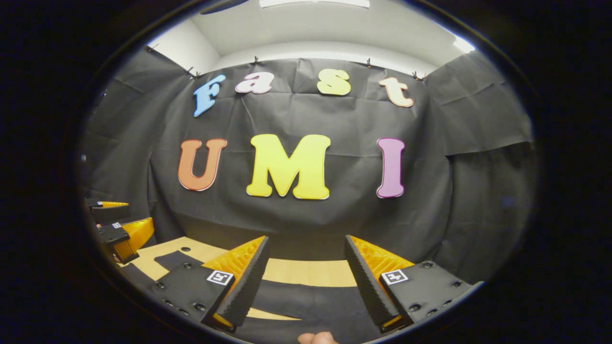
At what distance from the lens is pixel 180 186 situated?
0.595 metres

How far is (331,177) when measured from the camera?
66.9 cm

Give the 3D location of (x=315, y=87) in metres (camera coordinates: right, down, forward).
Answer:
(0.049, -0.599, 0.771)

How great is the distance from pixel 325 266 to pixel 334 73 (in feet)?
4.120

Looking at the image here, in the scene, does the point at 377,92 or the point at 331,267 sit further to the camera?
the point at 377,92

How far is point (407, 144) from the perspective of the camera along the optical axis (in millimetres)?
687

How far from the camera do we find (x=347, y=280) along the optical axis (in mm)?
450

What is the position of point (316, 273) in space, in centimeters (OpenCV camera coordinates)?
(3.9, 46.3, 52.1)

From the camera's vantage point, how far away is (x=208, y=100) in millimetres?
688

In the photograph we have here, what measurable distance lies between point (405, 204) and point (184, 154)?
1188 mm

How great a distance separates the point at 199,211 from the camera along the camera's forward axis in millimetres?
623

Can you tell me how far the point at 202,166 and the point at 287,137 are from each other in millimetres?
475

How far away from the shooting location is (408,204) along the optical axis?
655mm

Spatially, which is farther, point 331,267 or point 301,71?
point 301,71

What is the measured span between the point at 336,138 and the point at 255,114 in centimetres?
45.5

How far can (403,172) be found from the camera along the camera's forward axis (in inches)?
26.35

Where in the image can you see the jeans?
[311, 296]
